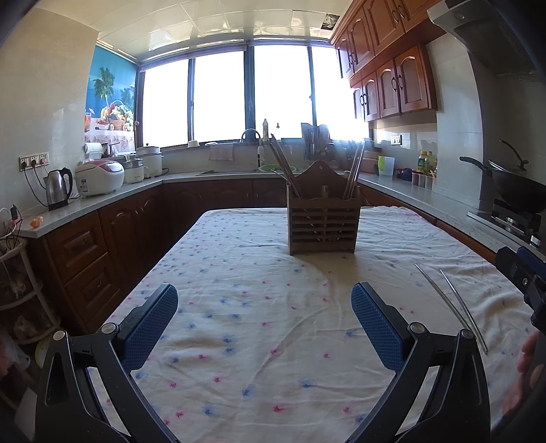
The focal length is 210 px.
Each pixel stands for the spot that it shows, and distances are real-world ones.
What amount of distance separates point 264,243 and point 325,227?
147 millimetres

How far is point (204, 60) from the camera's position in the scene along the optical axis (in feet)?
5.938

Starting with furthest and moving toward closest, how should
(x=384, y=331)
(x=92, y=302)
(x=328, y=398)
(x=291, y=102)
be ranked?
(x=291, y=102)
(x=92, y=302)
(x=328, y=398)
(x=384, y=331)

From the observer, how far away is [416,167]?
50.01 inches

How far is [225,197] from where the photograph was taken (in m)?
1.527

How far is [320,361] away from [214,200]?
4.766 ft

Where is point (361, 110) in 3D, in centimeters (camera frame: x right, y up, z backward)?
(91.9, 105.2, -160.5)

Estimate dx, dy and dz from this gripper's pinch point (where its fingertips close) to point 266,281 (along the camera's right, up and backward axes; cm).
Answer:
(0.7, -6.0, -20.3)

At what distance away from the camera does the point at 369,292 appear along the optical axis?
8.8 cm

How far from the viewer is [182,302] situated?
27.8 cm

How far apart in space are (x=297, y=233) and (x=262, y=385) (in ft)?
0.977

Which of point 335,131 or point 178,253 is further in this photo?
point 335,131

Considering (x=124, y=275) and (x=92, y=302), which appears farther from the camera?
(x=124, y=275)

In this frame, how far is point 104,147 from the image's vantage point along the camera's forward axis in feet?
4.519

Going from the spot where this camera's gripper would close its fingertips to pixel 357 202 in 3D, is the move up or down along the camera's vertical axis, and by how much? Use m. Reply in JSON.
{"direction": "up", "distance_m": 0.077}

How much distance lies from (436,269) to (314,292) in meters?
0.277

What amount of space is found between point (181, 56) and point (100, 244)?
2.233 metres

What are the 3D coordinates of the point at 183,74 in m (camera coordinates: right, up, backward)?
(-0.911, 1.722, -1.847)

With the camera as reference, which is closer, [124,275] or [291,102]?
[124,275]

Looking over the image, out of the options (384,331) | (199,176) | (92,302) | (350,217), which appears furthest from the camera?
(199,176)

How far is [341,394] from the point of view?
5.45 inches

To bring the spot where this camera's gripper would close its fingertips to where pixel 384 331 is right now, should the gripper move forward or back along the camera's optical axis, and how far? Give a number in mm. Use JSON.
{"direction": "back", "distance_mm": 65}

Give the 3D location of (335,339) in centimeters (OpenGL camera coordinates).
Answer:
(8.5, -13.5, -20.8)

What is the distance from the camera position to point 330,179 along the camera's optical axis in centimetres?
43.4

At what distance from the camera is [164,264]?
383 millimetres

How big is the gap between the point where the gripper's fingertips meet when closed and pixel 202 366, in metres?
0.139

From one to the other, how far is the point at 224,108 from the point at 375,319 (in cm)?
236.2
